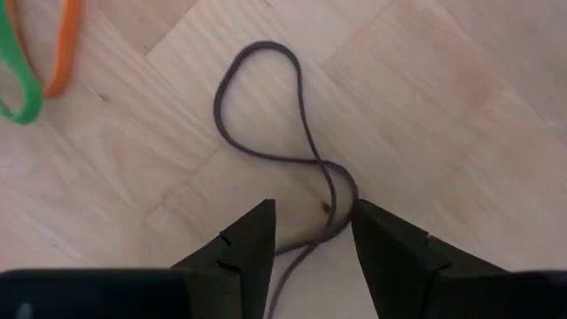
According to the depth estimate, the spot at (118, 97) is 11.0 cm from the camera.
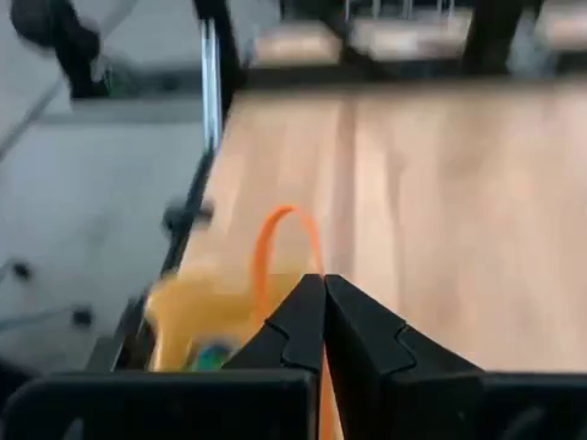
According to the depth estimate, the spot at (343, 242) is 41.2 cm from the camera.
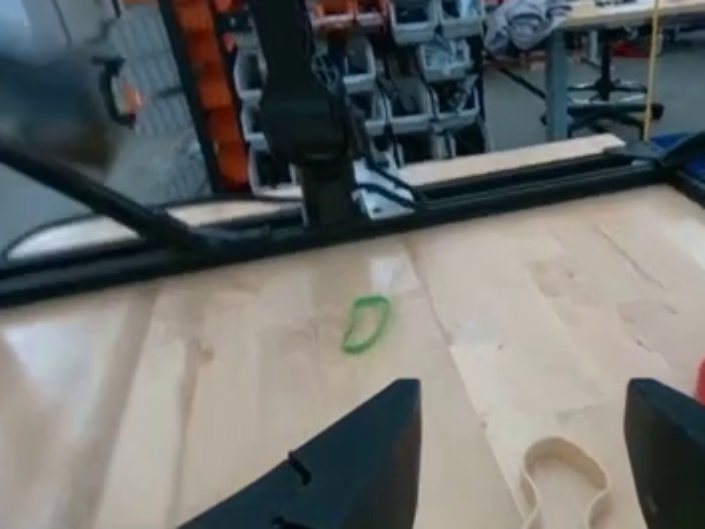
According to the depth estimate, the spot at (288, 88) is 58.8 cm from the camera.
